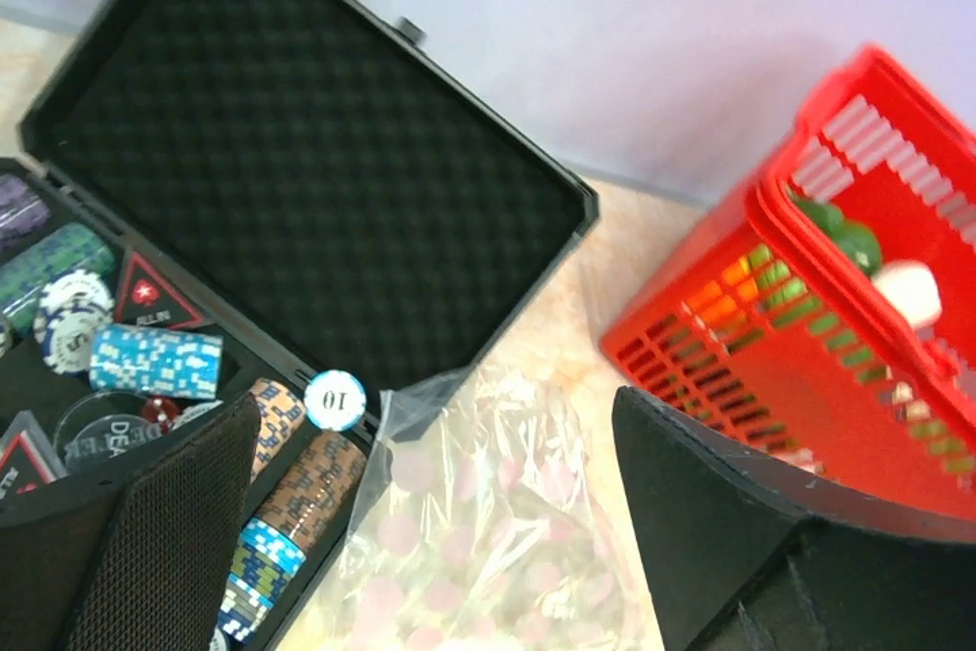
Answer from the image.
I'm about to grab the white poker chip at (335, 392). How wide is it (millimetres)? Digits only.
40
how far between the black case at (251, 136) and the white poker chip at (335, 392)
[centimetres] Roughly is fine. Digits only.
18
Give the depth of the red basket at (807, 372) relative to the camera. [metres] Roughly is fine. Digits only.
0.42
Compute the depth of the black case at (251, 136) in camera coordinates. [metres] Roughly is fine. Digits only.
0.40
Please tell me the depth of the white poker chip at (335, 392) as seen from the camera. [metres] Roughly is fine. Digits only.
0.39
